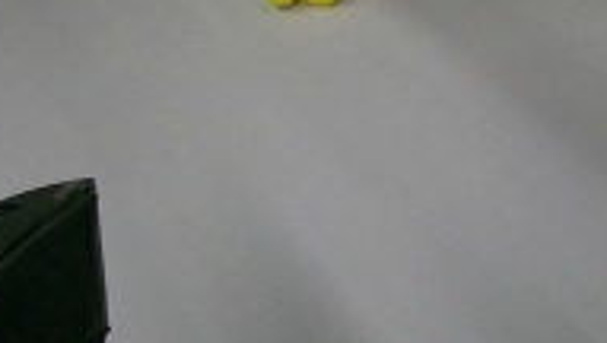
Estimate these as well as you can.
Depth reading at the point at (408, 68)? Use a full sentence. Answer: The camera sees the point at (408, 68) at a depth of 17.4 centimetres.
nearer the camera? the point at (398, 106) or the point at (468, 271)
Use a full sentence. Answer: Measured from the camera, the closer of the point at (398, 106) and the point at (468, 271) is the point at (468, 271).
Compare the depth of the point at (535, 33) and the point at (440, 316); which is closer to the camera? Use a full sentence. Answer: Between the point at (535, 33) and the point at (440, 316), the one more in the foreground is the point at (440, 316).
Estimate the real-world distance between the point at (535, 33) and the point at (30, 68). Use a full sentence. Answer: Measured in 3D, the distance from the point at (535, 33) to the point at (30, 68) is 14.4 centimetres.
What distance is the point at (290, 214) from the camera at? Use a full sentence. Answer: The z-distance from the camera to the point at (290, 214) is 15.8 centimetres.
